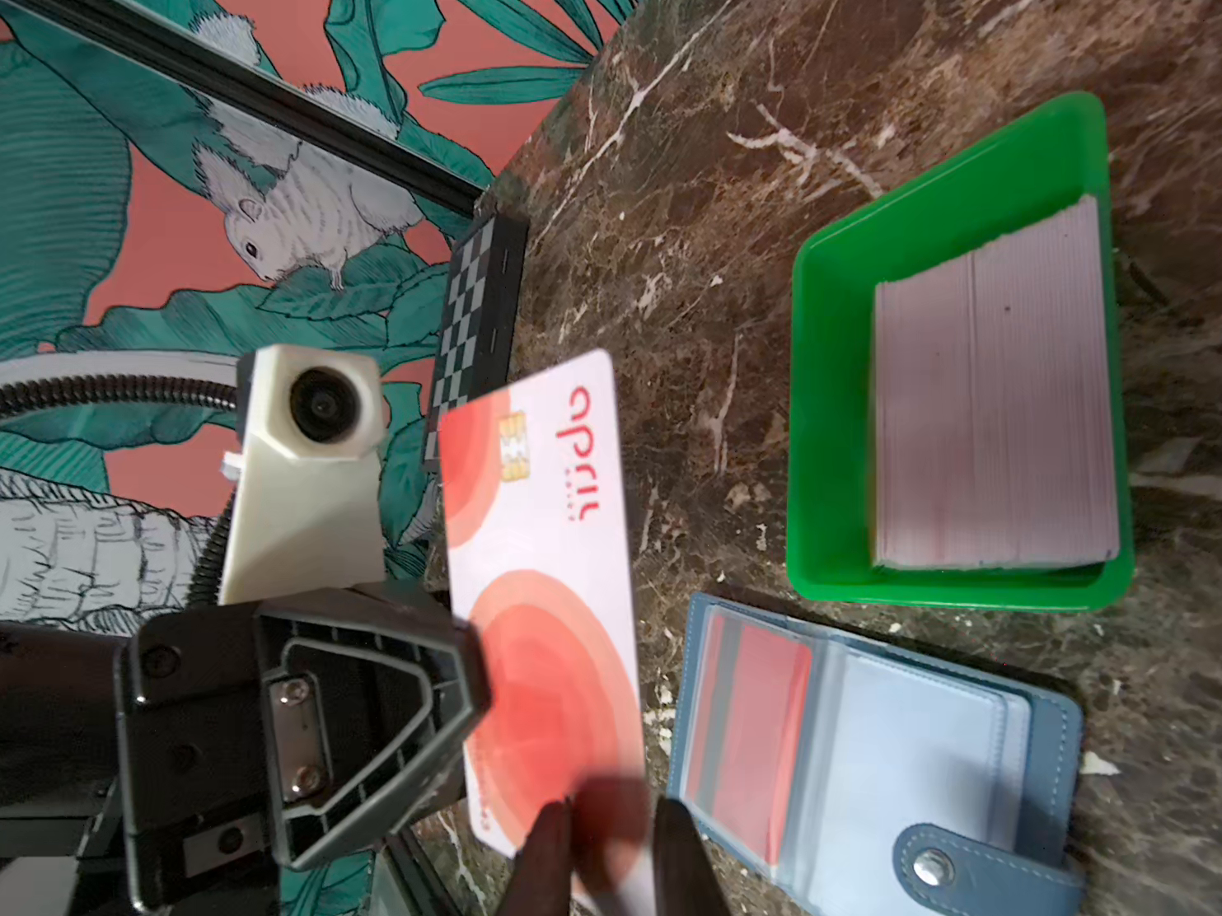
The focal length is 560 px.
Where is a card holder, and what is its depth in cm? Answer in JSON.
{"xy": [857, 753], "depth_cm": 20.9}
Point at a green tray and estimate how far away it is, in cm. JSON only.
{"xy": [1027, 173], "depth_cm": 16.5}
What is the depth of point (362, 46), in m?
0.569
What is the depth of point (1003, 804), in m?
0.170
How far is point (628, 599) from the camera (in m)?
0.084
